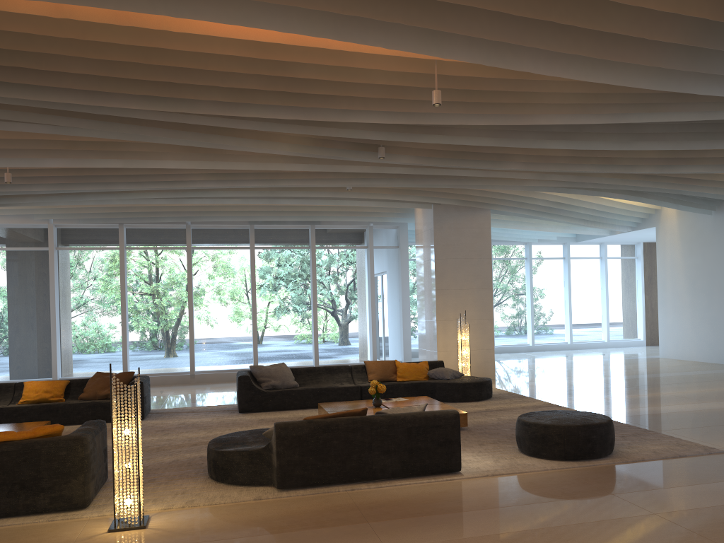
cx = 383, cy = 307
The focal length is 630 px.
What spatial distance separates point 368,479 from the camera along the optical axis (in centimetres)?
547

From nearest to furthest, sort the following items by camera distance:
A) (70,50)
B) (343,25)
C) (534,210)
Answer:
1. (343,25)
2. (70,50)
3. (534,210)

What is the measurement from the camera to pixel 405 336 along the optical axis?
49.3 feet

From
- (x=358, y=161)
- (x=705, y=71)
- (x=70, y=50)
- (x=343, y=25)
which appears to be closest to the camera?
(x=343, y=25)

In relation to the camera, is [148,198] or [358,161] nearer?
[358,161]

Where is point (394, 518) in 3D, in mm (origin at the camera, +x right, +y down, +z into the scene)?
(81, 1540, 4579)

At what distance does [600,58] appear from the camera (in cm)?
527

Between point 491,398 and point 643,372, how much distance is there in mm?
4876

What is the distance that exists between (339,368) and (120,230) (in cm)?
630

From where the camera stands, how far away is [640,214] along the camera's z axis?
16699 millimetres

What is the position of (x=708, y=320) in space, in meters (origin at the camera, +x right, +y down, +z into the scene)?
(7.79, 0.31, 15.05)

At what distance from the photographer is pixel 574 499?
4.90 m

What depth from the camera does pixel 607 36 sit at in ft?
17.4

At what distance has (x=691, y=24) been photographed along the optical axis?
17.3 feet

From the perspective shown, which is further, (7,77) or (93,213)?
(93,213)

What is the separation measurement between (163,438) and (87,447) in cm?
283

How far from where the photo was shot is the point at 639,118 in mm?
6907

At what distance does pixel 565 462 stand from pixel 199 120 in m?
5.04

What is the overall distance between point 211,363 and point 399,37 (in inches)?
420

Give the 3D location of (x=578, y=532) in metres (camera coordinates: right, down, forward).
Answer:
(1.31, 1.50, 4.20)

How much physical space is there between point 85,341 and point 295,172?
6.88 meters

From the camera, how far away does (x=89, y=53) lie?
5361mm

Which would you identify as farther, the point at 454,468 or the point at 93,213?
the point at 93,213
